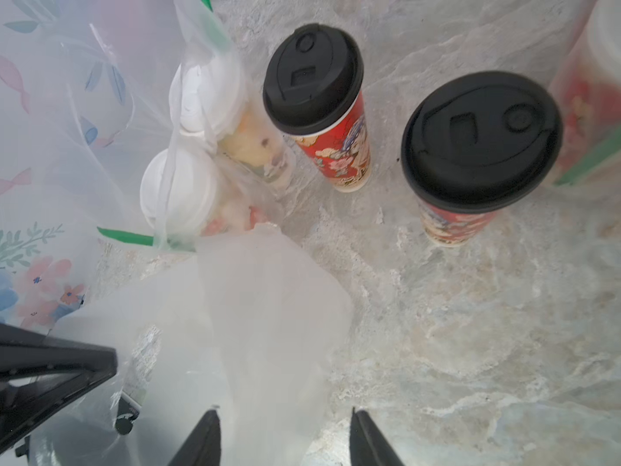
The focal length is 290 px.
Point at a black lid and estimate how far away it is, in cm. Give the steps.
Location: (481, 139)
Edges: (456, 79), (506, 205)
Size in pixels = sqrt((506 - 456)^2 + (205 - 79)^2) = 136 px
Actual size: about 8.3 cm
Depth = focal length * actual size / size in pixels = 290 * 8.3 / 136 = 17.7 cm
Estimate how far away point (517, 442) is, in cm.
28.3
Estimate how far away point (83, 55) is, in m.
0.252
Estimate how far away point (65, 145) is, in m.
0.246
